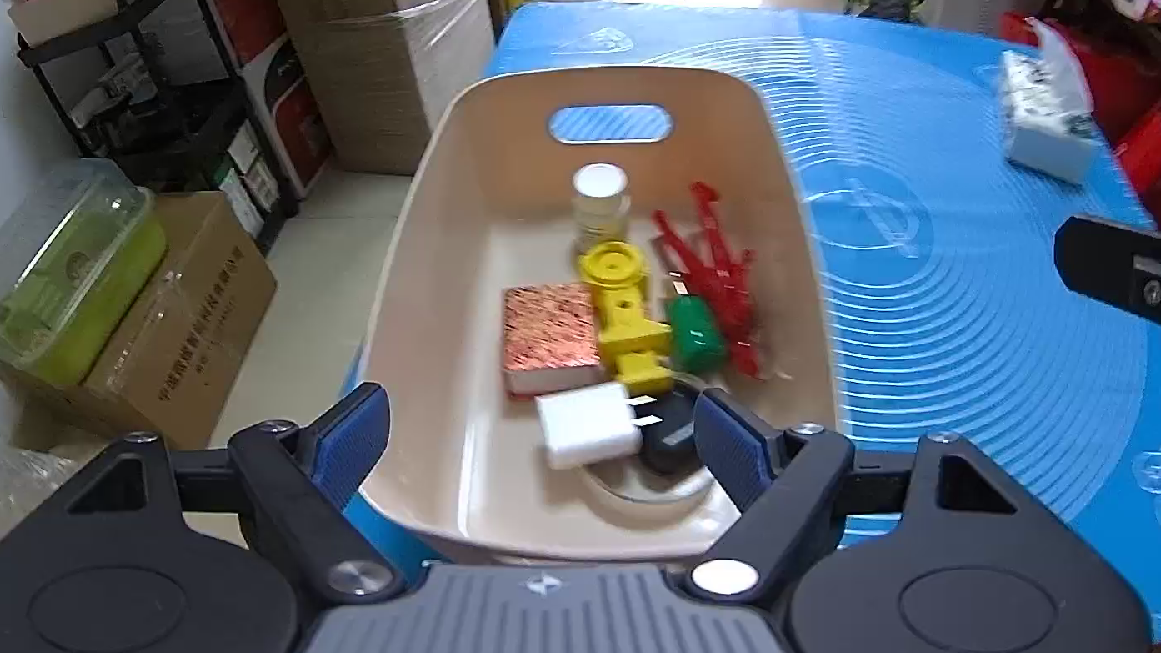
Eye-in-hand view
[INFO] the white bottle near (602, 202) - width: 0.037 meters
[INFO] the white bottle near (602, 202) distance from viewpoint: 0.390 meters
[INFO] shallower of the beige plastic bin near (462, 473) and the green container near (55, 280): the beige plastic bin
